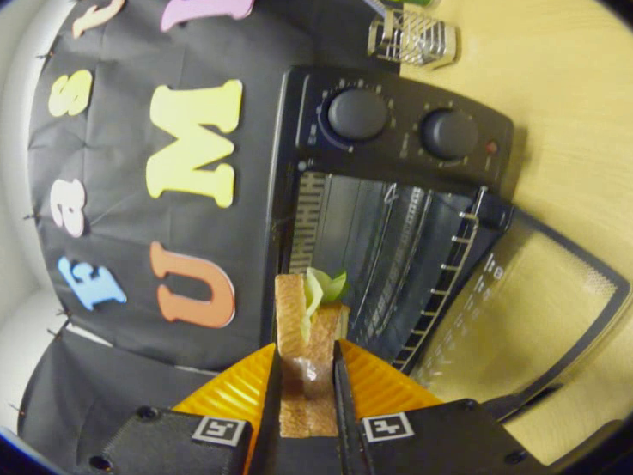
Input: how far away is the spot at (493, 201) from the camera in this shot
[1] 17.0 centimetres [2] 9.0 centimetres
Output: [1] 17.0 centimetres
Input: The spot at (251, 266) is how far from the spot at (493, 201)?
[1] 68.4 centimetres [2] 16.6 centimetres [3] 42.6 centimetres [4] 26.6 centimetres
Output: [1] 68.4 centimetres
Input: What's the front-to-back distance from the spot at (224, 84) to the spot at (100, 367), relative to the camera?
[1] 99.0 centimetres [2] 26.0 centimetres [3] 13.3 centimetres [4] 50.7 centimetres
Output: [2] 26.0 centimetres
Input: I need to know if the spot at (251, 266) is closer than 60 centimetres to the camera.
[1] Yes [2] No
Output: [2] No
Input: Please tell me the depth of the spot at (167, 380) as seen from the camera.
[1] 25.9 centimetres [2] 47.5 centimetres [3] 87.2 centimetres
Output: [3] 87.2 centimetres
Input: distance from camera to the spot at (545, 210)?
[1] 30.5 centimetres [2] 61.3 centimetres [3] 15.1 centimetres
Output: [3] 15.1 centimetres
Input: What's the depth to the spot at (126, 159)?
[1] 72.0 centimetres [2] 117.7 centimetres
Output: [1] 72.0 centimetres
